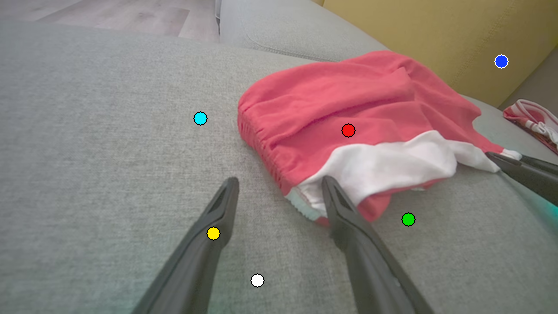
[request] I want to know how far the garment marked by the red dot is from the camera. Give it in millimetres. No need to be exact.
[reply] 127 mm
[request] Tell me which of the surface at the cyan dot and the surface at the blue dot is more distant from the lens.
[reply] the surface at the blue dot
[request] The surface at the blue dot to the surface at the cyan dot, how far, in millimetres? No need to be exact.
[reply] 843 mm
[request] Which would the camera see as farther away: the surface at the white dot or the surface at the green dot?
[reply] the surface at the green dot
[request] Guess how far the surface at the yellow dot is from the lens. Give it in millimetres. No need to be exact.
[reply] 73 mm
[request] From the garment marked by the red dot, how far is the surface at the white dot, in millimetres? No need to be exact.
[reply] 94 mm
